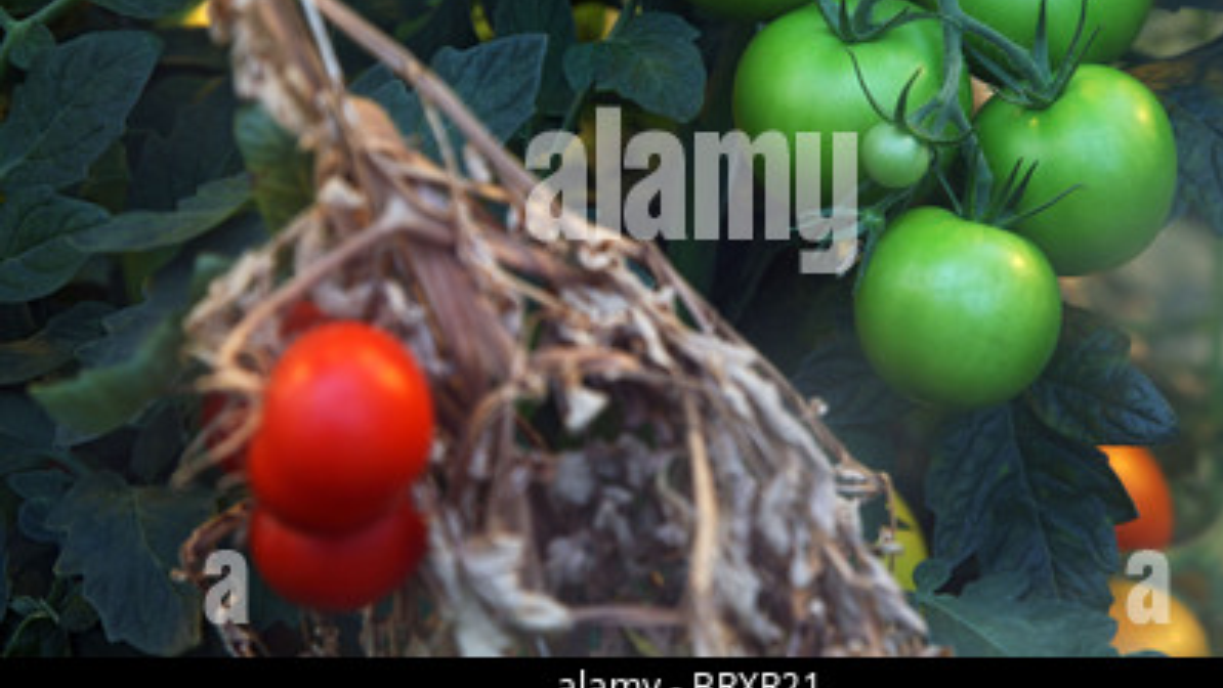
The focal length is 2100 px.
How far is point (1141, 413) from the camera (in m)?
0.733
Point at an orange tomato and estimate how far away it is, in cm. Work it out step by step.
Position in the image: (1144, 499)
Opposite edges: (1132, 446), (1153, 548)
Size in the image = sqrt((1153 - 1132)^2 + (548 - 446)^2) = 104 px
Physical size: about 4.6 cm
Distance from the camera = focal length * physical size / size in the image = 2100 * 4.6 / 104 = 92.9 cm
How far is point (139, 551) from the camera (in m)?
0.671
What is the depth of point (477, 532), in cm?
55.6
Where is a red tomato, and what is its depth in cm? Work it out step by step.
Position in the image: (339, 428)
Opposite edges: (299, 526), (382, 330)
Size in the image = sqrt((382 - 299)^2 + (526 - 330)^2) = 213 px
Physical size: about 5.4 cm
Distance from the camera = focal length * physical size / size in the image = 2100 * 5.4 / 213 = 53.2 cm
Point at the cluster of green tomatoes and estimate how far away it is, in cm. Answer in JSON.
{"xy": [898, 66], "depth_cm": 70.2}
